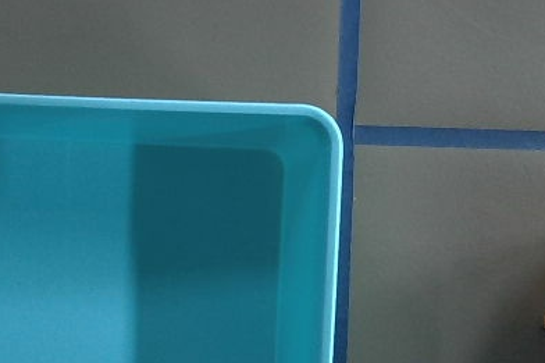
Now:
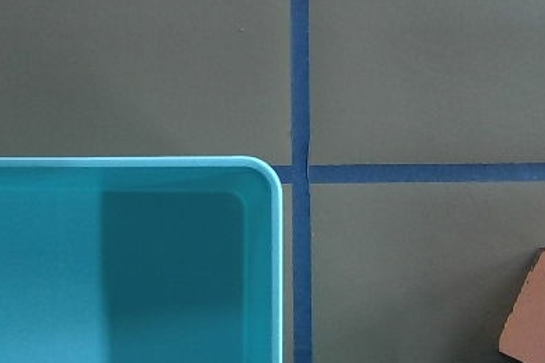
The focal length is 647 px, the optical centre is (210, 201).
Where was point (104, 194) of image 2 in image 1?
[137, 146]
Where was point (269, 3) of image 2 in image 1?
out of view
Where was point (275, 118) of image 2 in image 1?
[321, 74]
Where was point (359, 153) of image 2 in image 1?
[408, 115]
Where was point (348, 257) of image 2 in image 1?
[390, 225]
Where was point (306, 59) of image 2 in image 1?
[357, 11]
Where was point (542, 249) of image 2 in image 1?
out of view
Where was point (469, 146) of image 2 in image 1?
[525, 112]
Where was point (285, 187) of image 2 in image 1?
hidden
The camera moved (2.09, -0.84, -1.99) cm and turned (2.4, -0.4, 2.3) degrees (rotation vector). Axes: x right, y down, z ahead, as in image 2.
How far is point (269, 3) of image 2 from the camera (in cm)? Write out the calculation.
Same point in image 1: out of view, so can't triangulate
Estimated depth ≈ 35.5 cm
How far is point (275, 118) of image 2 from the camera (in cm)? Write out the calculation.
Same point in image 1: (321, 74)
Lens distortion: small
With the camera's turn undone = (321, 74) rotated by (-2.4, 0.4, -2.3) degrees = (320, 97)
Shift in x = 320 − 275 = 45 px
Pixels from centre = 320 − 210 = 110 px
Depth = (focal length × move right − pixels from centre × move ahead) ÷ shift = (647 × 2.09 − 110 × (-1.99)) ÷ 45 = (1352.23 − (-218.9)) ÷ 45 = 1571.13 ÷ 45 = 34.9 cm
